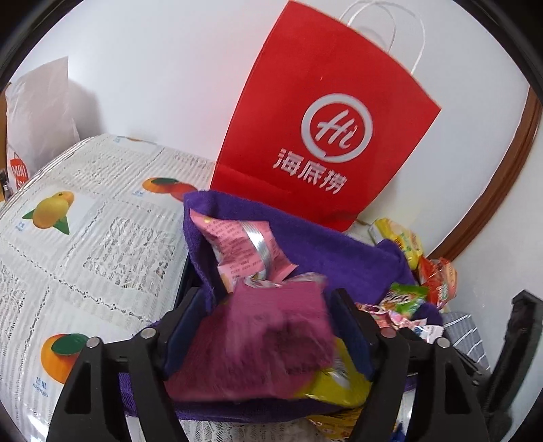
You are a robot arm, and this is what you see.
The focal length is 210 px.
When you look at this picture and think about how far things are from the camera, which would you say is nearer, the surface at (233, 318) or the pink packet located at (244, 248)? The surface at (233, 318), it seems.
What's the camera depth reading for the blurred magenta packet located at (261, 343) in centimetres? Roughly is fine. The blurred magenta packet located at (261, 343) sits about 8cm away.
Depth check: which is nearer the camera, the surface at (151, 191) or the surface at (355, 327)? That would be the surface at (355, 327).
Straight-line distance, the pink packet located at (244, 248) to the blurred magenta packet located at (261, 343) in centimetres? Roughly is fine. My estimate is 9cm.
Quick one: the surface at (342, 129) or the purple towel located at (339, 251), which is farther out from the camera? The purple towel located at (339, 251).
